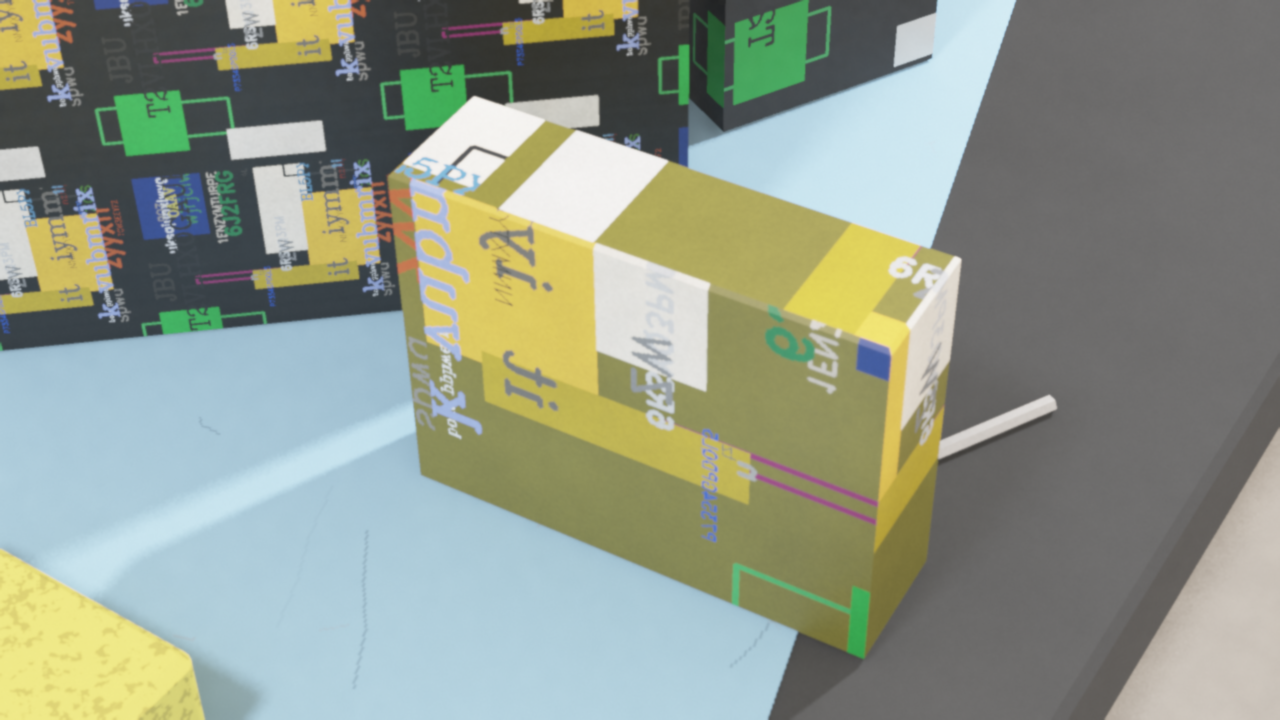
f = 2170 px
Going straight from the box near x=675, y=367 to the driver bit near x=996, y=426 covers nine centimetres.
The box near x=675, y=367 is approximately ten centimetres in width.
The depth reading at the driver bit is forty-one centimetres.
